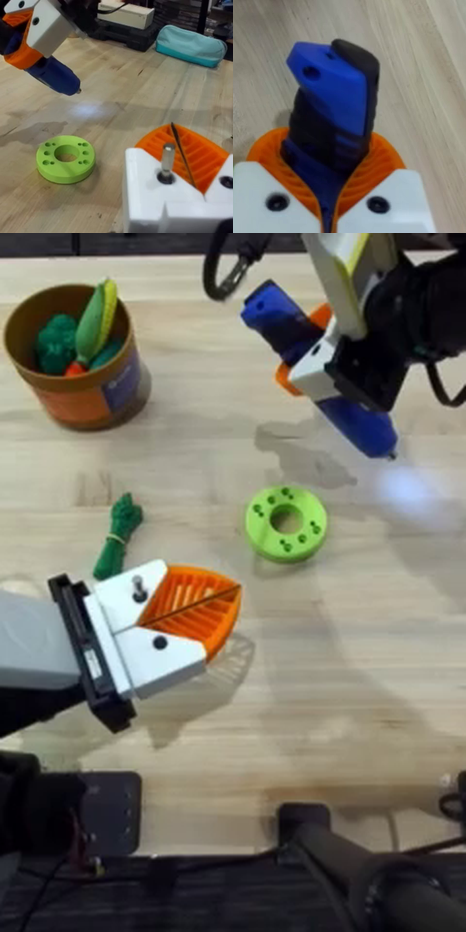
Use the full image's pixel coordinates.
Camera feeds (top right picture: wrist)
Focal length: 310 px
depth of the screwdriver at x=331, y=92 relative to the surface at x=242, y=231, how much more
(Unit: mm) No need to be exact. Tell me briefly.
=> The gap is 41 millimeters.
Between the screwdriver at x=331, y=92 and the surface at x=242, y=231, what's the distance, in mm? No need to be exact. Tell me briefly.
=> About 73 millimeters.
How far back is the surface at x=315, y=78 relative to the surface at x=316, y=226, as seen by the camera, in mm? No need to be exact. Tell me briefly.
=> 36 millimeters farther.
Find the distance between the surface at x=279, y=174 and the camera. (Unit: mm) No need to be exact. Tell me briefly.
=> It's 140 millimeters away.
Depth reading at the surface at x=235, y=212, in mm? No need to be exact. Tell me briefly.
=> 114 millimeters from the camera.
Camera-to-surface at x=308, y=143 range, in mm? No need to be exact. Tell me briefly.
=> 163 millimeters from the camera.
Report the depth value at the surface at x=410, y=231. (Unit: mm) No need to be exact. Tell me briefly.
=> 111 millimeters.
Estimate how far the surface at x=410, y=231 lies from the surface at x=308, y=143 in the physical scene. (Unit: mm) No need to be exact. Tell me briefly.
=> About 72 millimeters apart.
